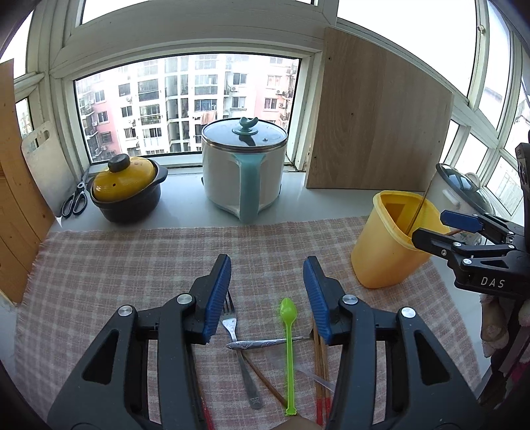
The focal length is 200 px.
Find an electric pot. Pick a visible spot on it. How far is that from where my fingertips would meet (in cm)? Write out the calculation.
Where the fingertips would meet: pixel (265, 262), depth ~ 13.1 cm
Electric pot: pixel (243, 152), depth ~ 31.9 cm
Ahead = object depth - fingertip depth = 31.9 - 13.1 = 18.8 cm
Right of the fingertips ~ -3.5 cm
Down from the fingertips ~ -12.5 cm
Distance = sqrt(ahead**2 + right**2 + down**2) = sqrt(18.8**2 + (-3.5)**2 + (-12.5)**2) = 22.8 cm
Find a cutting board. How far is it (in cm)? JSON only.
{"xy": [385, 115], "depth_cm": 42.9}
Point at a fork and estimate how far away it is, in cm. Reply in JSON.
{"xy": [229, 320], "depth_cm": 25.0}
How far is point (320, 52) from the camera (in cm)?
35.4
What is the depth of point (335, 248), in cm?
37.1
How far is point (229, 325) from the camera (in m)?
0.244
